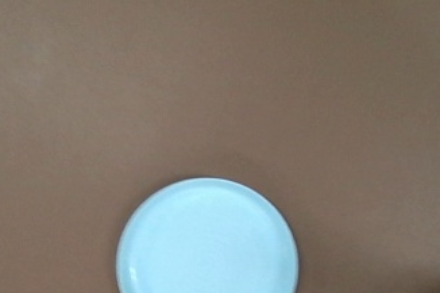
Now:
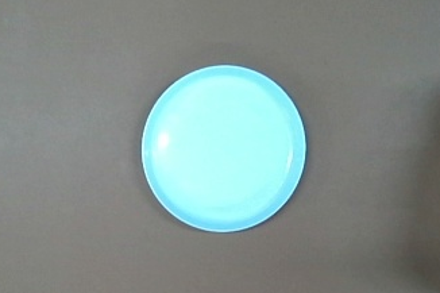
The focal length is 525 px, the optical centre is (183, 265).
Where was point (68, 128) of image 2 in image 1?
[53, 185]
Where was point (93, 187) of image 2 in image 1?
[60, 254]
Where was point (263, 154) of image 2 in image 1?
[247, 284]
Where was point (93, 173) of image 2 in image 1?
[65, 240]
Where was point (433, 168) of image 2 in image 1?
out of view
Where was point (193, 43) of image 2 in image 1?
[214, 146]
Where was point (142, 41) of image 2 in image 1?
[161, 124]
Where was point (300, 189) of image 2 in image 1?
out of view
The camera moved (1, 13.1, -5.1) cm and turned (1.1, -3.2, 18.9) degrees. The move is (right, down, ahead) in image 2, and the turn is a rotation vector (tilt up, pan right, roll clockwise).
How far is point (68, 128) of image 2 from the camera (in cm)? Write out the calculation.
In image 1: (53, 185)
Lens distortion: small
Corrected for the turn = (53, 185) rotated by (-1.1, 3.2, -18.9) degrees = (67, 237)
Parallax in y = 237 − 128 = 109 px
Pixels from centre = 237 − 265 = -28 px
Depth = (focal length × move down − pixels from centre × move ahead) ÷ parallax = (525 × 13.1 − (-28) × (-5.1)) ÷ 109 = (6877.5 − 142.8) ÷ 109 = 6734.7 ÷ 109 = 61.8 cm
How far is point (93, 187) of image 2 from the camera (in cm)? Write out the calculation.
In image 1: (60, 254)
Lens distortion: small
Corrected for the turn = (60, 254) rotated by (-1.1, 3.2, -18.9) degrees = (95, 299)
Parallax in y = 299 − 187 = 112 px
Pixels from centre = 299 − 265 = 34 px
Depth = (focal length × move down − pixels from centre × move ahead) ÷ parallax = (525 × 13.1 − 34 × (-5.1)) ÷ 112 = (6877.5 − (-173.4)) ÷ 112 = 7050.9 ÷ 112 = 63.0 cm
